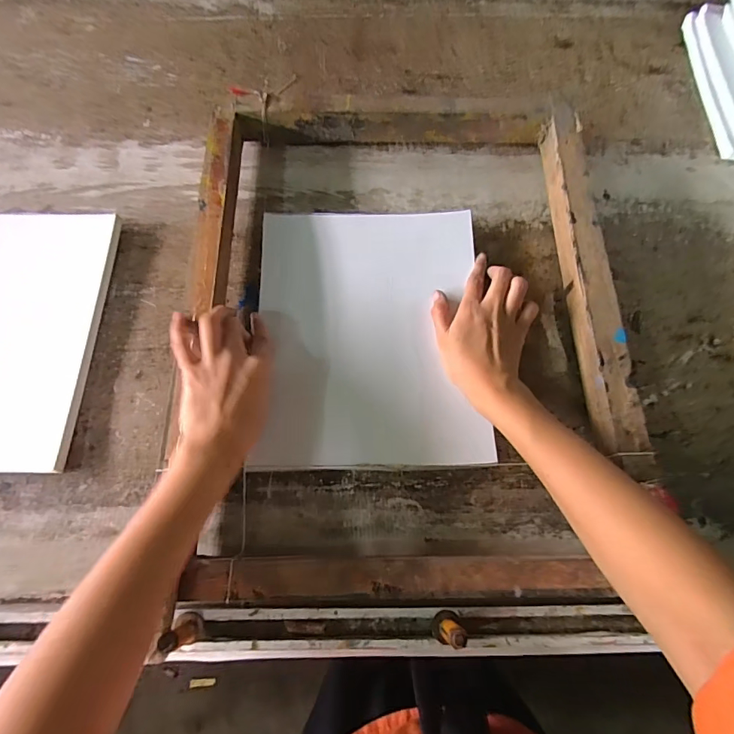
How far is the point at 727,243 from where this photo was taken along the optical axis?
0.49 metres

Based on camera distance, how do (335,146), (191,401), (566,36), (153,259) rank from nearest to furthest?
(191,401) < (153,259) < (335,146) < (566,36)

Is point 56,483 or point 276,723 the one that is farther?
point 276,723

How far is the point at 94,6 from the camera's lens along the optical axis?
613 millimetres

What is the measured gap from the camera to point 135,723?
104.0 cm

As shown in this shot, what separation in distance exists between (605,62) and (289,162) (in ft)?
1.46

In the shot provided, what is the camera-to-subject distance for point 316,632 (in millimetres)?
334

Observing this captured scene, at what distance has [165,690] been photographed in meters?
1.05

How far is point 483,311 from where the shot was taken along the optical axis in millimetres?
408

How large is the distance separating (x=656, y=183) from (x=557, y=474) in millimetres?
406

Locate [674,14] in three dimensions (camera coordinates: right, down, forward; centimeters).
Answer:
(43.2, -49.4, 61.6)

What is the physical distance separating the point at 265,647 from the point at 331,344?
253 mm

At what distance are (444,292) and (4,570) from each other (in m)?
0.46

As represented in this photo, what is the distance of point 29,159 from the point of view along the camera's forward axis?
0.51 meters

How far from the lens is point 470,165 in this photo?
52.5 centimetres

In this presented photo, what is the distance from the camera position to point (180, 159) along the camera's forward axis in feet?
1.72

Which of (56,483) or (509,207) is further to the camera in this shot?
(509,207)

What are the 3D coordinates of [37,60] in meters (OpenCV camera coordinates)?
(-0.433, -0.402, 0.576)

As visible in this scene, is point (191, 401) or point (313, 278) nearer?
point (191, 401)

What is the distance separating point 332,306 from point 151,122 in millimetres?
349

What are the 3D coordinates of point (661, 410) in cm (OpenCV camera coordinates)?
(28.4, 4.2, 42.4)

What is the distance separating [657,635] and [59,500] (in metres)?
0.47

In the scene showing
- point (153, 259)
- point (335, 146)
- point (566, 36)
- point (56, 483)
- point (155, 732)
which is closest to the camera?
point (56, 483)
